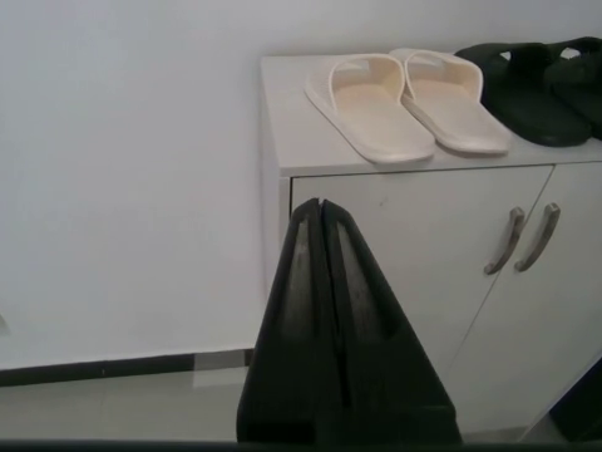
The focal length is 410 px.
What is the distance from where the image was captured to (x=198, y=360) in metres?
0.918

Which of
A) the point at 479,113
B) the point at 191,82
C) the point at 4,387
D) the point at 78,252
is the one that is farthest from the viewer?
the point at 4,387

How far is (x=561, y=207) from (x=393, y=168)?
193mm

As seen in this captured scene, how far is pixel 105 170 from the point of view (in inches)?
23.07

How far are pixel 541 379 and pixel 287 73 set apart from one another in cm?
59.9

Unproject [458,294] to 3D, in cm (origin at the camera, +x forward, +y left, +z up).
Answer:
(46.8, -17.8, -7.8)

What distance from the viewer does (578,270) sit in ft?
1.540

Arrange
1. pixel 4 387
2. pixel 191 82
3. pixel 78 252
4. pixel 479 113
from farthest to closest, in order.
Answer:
pixel 4 387 → pixel 78 252 → pixel 191 82 → pixel 479 113

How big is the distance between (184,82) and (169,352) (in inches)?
24.01

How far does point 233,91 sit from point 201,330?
528 millimetres

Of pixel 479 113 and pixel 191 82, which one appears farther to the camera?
pixel 191 82

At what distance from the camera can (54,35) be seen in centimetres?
47.1

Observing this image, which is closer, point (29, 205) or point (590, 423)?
point (29, 205)

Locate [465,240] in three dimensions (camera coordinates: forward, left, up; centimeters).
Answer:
(40.7, -16.2, -1.4)

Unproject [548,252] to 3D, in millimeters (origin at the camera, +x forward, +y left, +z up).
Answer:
(441, -264, -29)

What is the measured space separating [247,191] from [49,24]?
0.332 m

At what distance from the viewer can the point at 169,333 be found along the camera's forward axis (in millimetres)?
852

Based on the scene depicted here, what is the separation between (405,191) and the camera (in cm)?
34.9

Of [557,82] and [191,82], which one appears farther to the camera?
[191,82]

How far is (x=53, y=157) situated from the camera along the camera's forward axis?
0.562m

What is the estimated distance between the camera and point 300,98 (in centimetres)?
40.9

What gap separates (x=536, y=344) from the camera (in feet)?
1.864

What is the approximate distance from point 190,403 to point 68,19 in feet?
2.501
